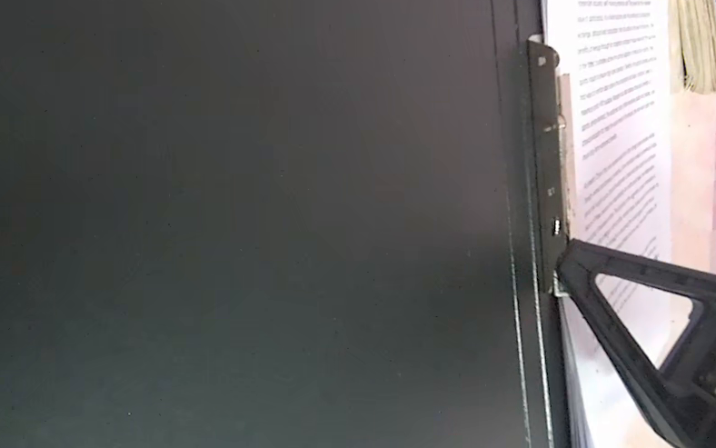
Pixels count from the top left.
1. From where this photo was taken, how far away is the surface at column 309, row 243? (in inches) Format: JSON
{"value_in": 5.4}
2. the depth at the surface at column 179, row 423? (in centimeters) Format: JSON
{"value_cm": 11.5}
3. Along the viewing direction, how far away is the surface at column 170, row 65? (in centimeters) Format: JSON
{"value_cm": 10.8}
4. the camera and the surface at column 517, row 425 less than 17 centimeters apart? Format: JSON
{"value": false}
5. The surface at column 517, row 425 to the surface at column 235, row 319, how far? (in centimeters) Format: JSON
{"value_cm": 15.4}
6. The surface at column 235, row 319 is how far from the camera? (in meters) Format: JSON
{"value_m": 0.123}
